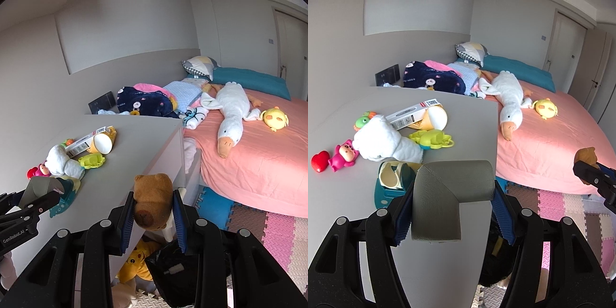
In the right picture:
Q1. What's the 3D distance the spot at 444,252 to the yellow-green toy @ 431,140 (cm)?
A1. The distance is about 16.7 cm.

Q2. How far from the camera would you say the white carton @ 412,114 is (cm)?
A2. Roughly 26.4 cm.

Q3. Now determine: the white cloth @ 383,142 or the spot at 477,66, which is farther from the camera?
A3. My answer is the spot at 477,66.

Q4. Estimate the distance from the camera to the teal shoe @ 390,185. Answer in cm.
A4. It's about 15.8 cm away.

Q5. Estimate the distance from the camera to the spot at 532,66. Answer in cm.
A5. Roughly 162.6 cm.

